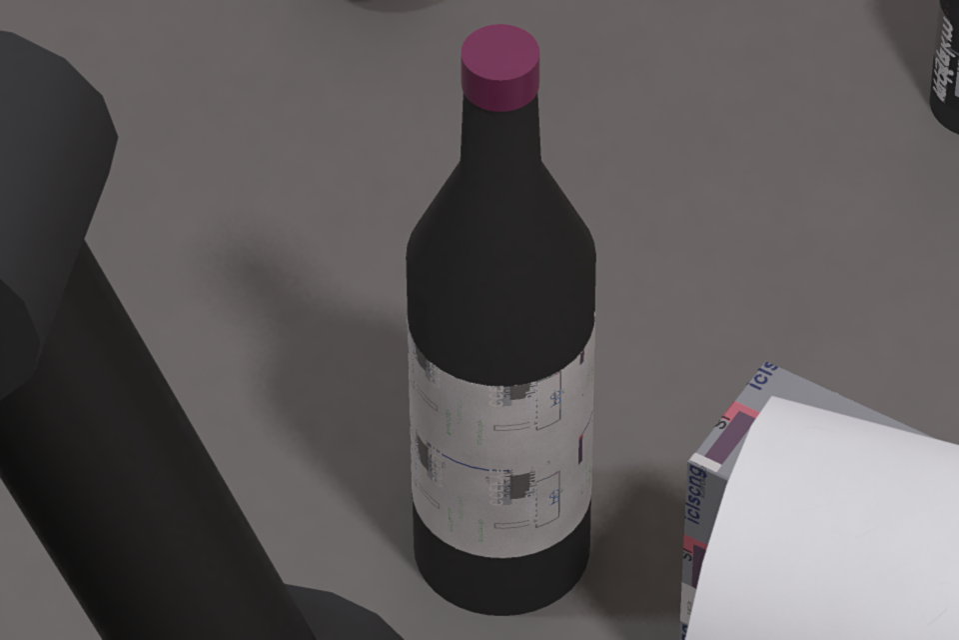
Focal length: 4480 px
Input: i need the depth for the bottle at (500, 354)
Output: Around 5.8 feet.
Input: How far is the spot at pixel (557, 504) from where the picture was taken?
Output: 6.1 feet.
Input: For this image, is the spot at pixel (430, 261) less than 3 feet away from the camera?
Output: No.
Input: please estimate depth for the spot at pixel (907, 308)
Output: Approximately 6.6 feet.
